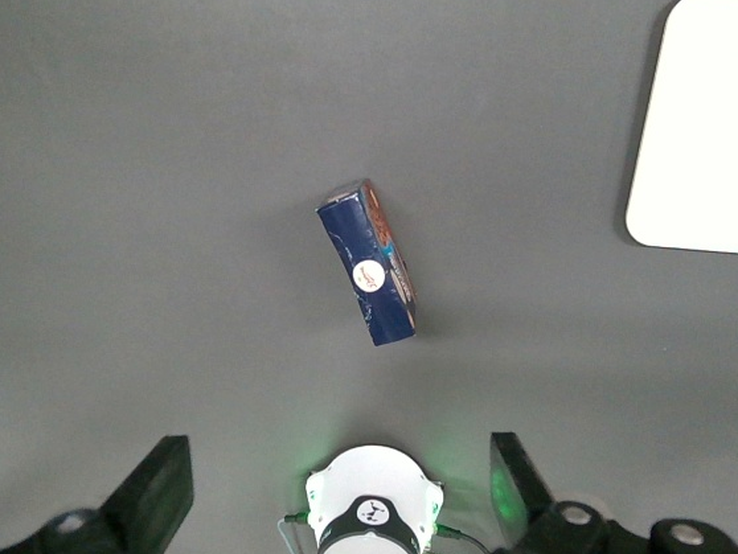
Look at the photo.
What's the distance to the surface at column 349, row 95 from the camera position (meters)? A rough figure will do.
The camera is separated from the surface at column 349, row 95 by 0.54 m.
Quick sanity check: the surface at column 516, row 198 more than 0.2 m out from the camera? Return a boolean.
true
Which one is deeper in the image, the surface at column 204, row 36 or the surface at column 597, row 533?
Depth comparison of the surface at column 597, row 533 and the surface at column 204, row 36: the farther is the surface at column 204, row 36.
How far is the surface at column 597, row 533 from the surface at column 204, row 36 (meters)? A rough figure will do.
The actual distance between the surface at column 597, row 533 and the surface at column 204, row 36 is close to 0.56 m.
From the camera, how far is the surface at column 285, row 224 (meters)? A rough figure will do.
The distance from the camera to the surface at column 285, row 224 comes out to 0.60 m.
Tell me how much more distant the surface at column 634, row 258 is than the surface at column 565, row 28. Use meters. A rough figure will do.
The camera's distance to the surface at column 634, row 258 is greater than its distance to the surface at column 565, row 28 by 0.09 m.
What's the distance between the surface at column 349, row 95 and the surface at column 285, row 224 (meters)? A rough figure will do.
The estimated distance from the surface at column 285, row 224 to the surface at column 349, row 95 is 0.16 m.
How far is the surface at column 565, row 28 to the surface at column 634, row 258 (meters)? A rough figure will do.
Measured in 3D, the distance from the surface at column 565, row 28 to the surface at column 634, row 258 is 0.27 m.
